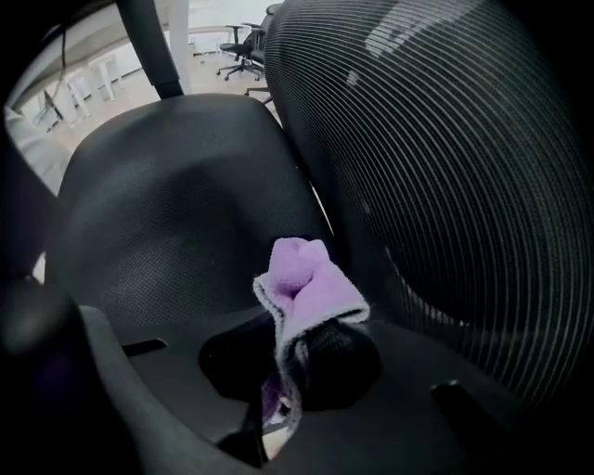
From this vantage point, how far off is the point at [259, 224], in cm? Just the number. 14.0
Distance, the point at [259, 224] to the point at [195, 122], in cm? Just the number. 18.2
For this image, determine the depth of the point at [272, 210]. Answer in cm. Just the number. 15.0
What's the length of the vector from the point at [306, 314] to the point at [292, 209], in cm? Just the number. 11.5
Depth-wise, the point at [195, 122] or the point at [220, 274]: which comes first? point at [220, 274]
